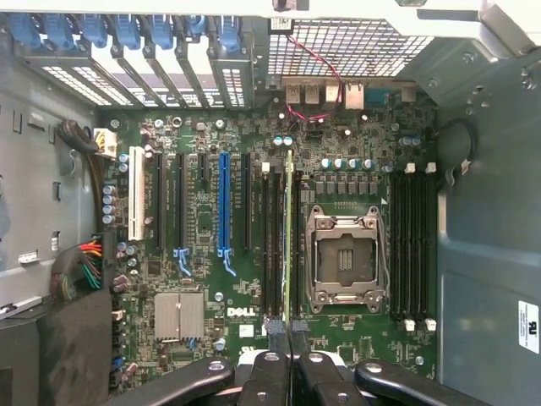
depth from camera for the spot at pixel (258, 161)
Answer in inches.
Estimated at 12.6 inches.

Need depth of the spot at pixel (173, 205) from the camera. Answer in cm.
31.7 centimetres from the camera.

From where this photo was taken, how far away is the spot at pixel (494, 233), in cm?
Depth: 25.0 centimetres.

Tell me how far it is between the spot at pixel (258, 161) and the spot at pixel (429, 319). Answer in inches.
I'd say 8.7 inches.

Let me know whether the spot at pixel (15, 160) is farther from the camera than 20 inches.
No

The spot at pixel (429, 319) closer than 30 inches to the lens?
Yes

